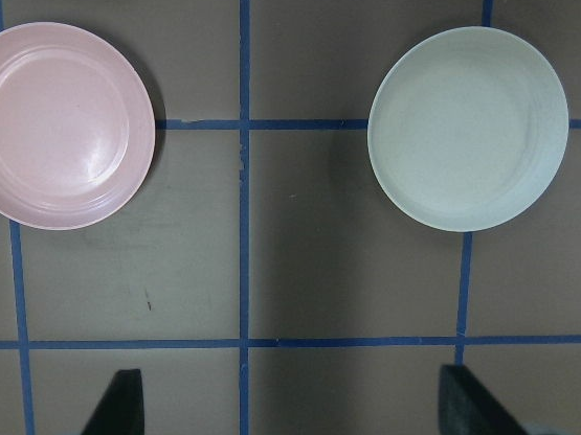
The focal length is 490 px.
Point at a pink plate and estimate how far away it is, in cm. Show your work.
Position in the image: (51, 124)
Edges: (51, 22), (51, 230)
Size in the image = 230 − 22 = 208 px
True size ≈ 20.4 cm
Depth = focal length × true size ÷ size in the image = 490 × 20.4 ÷ 208 = 48.1 cm
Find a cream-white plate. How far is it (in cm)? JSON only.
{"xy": [467, 129], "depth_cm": 49.9}
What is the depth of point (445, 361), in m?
0.547
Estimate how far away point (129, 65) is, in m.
0.469
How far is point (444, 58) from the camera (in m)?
0.480
